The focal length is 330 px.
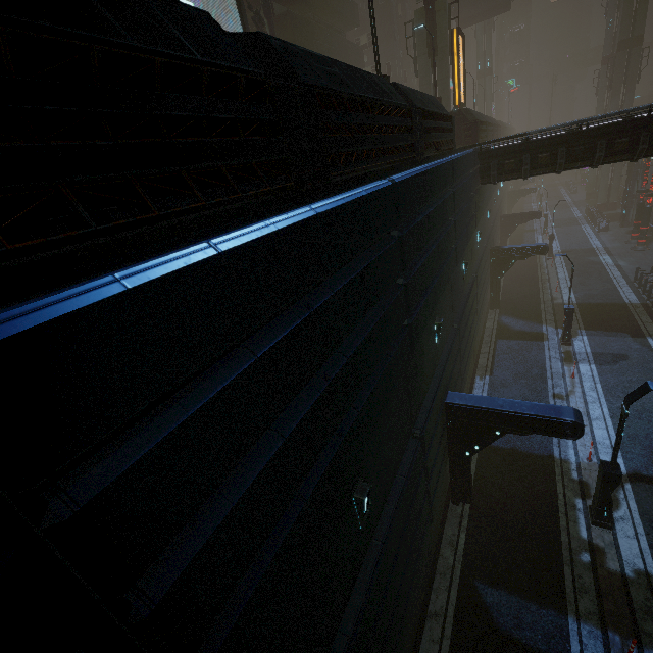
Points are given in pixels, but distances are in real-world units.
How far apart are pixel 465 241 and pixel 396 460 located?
32.6 feet

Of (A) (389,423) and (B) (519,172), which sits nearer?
(A) (389,423)

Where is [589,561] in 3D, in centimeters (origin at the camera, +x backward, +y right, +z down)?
(-1008, 811, 726)

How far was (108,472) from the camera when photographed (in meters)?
1.87

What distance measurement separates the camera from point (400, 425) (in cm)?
727

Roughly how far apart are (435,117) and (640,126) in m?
8.88

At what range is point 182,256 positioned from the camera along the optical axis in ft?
7.37

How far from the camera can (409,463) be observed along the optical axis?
7.52 meters

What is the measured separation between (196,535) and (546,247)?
2671 cm

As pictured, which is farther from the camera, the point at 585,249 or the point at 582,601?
the point at 585,249

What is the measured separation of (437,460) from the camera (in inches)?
391

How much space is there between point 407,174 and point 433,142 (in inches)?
228

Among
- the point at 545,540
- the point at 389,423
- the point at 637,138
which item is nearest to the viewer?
the point at 389,423

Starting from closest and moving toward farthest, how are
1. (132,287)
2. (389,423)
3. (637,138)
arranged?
(132,287), (389,423), (637,138)

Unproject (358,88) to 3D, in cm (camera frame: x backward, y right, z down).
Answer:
(-601, 59, -439)

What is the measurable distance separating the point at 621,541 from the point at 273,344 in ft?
45.9

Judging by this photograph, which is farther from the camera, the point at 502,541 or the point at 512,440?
the point at 512,440

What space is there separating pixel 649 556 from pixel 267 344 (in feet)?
46.3

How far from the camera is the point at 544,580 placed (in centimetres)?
988

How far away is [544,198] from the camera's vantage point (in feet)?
204

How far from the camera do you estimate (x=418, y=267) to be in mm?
7320

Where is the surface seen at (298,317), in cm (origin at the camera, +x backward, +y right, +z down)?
(-342, -29, -9)

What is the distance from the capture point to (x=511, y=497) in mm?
12320
